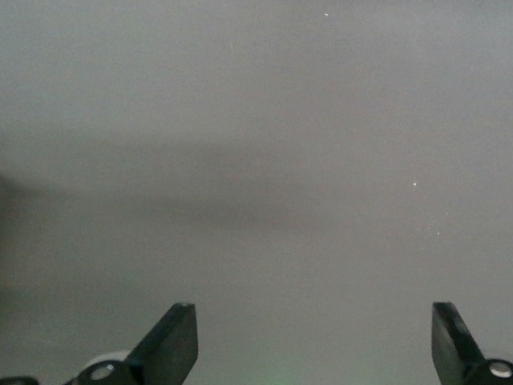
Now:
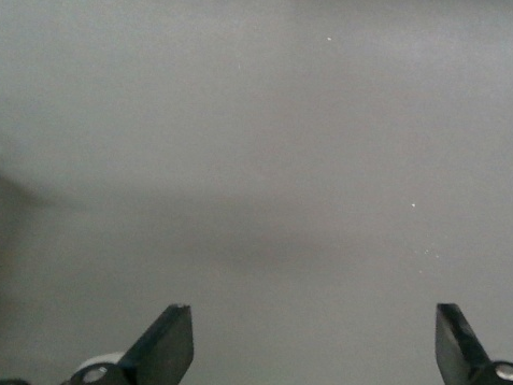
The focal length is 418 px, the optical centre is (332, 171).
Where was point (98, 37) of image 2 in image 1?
[74, 14]
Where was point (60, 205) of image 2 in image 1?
[48, 195]
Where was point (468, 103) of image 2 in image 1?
[470, 80]
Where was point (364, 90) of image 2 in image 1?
[363, 69]
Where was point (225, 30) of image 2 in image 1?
[213, 6]
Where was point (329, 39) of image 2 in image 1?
[326, 14]
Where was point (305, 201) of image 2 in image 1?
[305, 183]
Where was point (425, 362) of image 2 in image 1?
[425, 334]
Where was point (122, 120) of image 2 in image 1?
[107, 105]
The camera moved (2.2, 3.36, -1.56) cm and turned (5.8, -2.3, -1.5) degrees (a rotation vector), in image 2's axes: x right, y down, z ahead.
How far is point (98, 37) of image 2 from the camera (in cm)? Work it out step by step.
Match in image 1: (74, 14)
Lens distortion: small
With the camera's turn undone = (74, 14) rotated by (-5.8, 2.3, 1.5) degrees = (108, 58)
Parallax in y = 58 - 37 = 21 px
Pixels from centre = 58 - 171 = -113 px
Depth = (focal length * move down - pixels from centre * move ahead) / parallax = (418 * 3.36 - (-113) * (-1.56)) / 21 = (1404.48 - 176.28) / 21 = 1228.2 / 21 = 58.5 cm
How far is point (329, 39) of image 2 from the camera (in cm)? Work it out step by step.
Match in image 1: (326, 14)
Lens distortion: small
With the camera's turn undone = (326, 14) rotated by (-5.8, 2.3, 1.5) degrees = (346, 61)
Parallax in y = 61 - 39 = 22 px
Pixels from centre = 61 - 171 = -110 px
Depth = (focal length * move down - pixels from centre * move ahead) / parallax = (418 * 3.36 - (-110) * (-1.56)) / 22 = (1404.48 - 171.6) / 22 = 1232.88 / 22 = 56.0 cm
